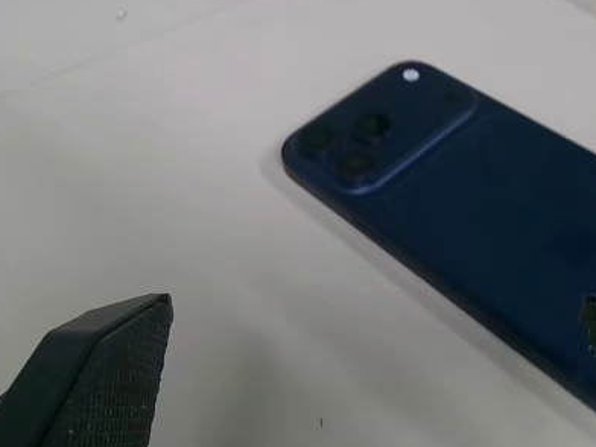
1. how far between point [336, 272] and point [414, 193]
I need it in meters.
Close to 0.037m.
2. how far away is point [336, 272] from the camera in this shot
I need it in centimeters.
I'd say 18.5cm.
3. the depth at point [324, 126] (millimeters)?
I'd estimate 216mm.
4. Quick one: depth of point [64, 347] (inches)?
I'd say 2.9in.
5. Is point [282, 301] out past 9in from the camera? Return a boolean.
False
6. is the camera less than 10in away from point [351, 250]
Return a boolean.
True
